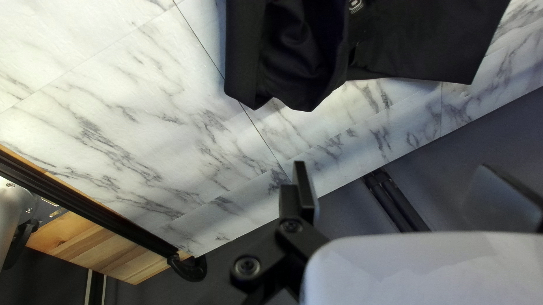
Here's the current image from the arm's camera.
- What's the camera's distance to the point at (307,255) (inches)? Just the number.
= 3.0
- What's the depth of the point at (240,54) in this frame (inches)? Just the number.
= 13.5
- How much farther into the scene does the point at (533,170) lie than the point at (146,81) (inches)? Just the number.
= 5.9
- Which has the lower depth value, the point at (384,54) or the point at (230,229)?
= point at (384,54)
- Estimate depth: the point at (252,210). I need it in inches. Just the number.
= 24.9
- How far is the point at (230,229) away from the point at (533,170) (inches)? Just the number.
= 22.7
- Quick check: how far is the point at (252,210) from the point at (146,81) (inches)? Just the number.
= 14.2
